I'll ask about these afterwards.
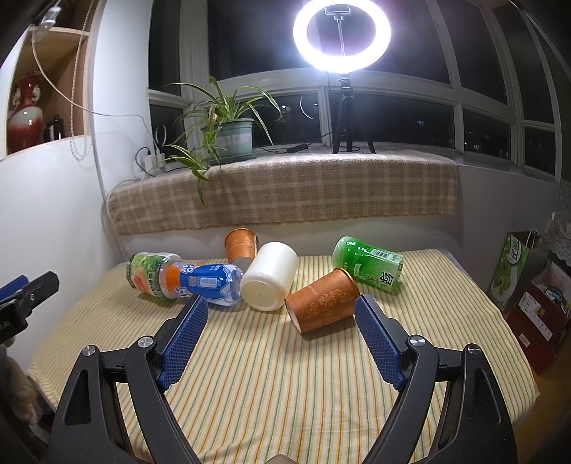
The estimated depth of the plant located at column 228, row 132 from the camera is 0.523 metres.
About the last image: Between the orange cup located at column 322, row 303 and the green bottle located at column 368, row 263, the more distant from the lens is the green bottle.
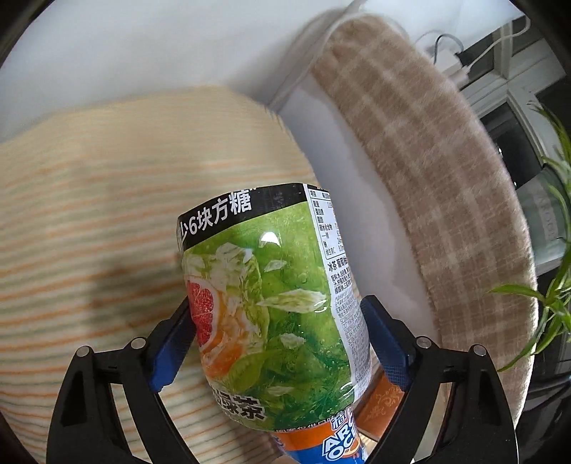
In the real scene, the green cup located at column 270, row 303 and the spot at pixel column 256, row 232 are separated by 0.025 metres, point to point.
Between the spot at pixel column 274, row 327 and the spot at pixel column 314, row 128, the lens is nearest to the spot at pixel column 274, row 327.
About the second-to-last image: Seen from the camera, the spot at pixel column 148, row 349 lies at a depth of 0.065 metres.
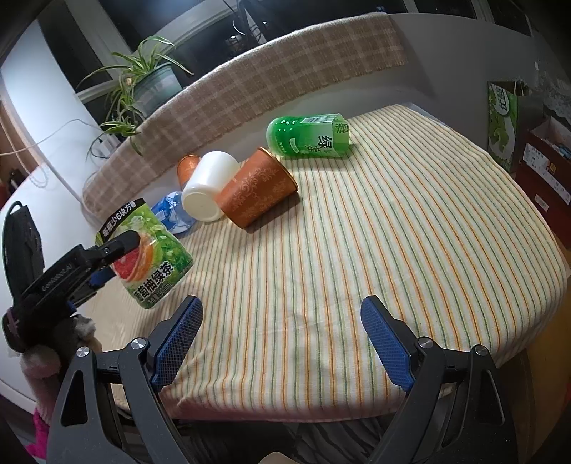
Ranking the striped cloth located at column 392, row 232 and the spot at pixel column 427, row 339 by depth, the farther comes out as the striped cloth located at column 392, row 232.
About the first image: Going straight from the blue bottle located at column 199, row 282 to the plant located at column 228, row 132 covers 0.400 metres.
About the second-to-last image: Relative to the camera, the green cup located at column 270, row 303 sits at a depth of 0.072 metres.
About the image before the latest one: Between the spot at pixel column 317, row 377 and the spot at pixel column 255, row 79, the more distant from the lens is the spot at pixel column 255, row 79.
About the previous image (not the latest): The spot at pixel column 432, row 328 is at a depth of 0.208 metres.
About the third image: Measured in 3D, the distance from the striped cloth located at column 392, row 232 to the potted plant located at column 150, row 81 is 0.634 metres.
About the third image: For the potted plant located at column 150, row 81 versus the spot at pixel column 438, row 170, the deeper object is the potted plant located at column 150, row 81.
